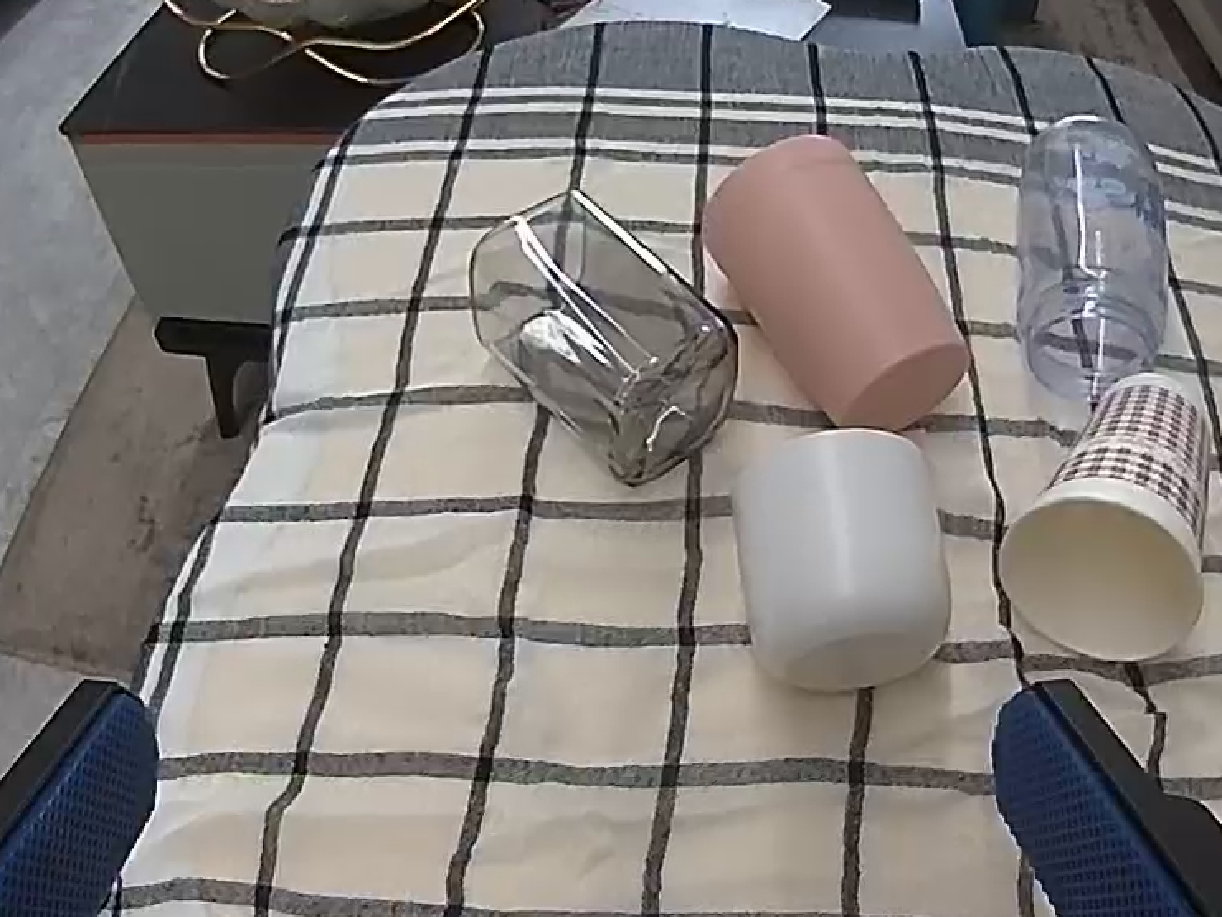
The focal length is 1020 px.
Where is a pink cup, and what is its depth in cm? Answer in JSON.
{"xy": [811, 253], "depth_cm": 37.1}
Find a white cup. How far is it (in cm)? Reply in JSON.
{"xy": [838, 536], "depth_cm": 29.9}
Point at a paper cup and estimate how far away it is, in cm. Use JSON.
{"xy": [1103, 551], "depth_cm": 29.7}
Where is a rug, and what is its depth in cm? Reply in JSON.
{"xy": [141, 468], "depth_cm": 99.7}
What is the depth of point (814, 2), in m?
0.76
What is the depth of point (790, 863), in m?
0.29
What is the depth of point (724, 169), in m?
0.49
